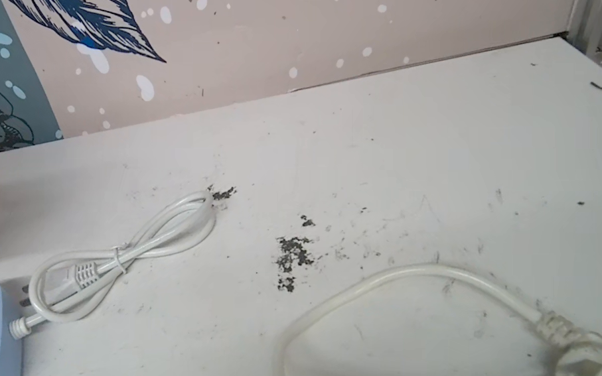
Would the spot at pixel (564,343) be more than 500 millimeters from the camera in this shot?
A) No
B) Yes
A)
Work out how far the spot at pixel (272,91) is from the camera's viewpoint.
A) 234 millimeters
B) 513 millimeters
B)
At what distance from the camera does the spot at pixel (469,60) appear?
A) 774 millimeters
B) 480 millimeters
B)
Which one is more in the foreground, the spot at pixel (532,126) or the spot at pixel (229,30)?
A) the spot at pixel (532,126)
B) the spot at pixel (229,30)
A)
Estimate the distance between the camera and the spot at pixel (274,193).
A) 204 millimeters
B) 362 millimeters
B)
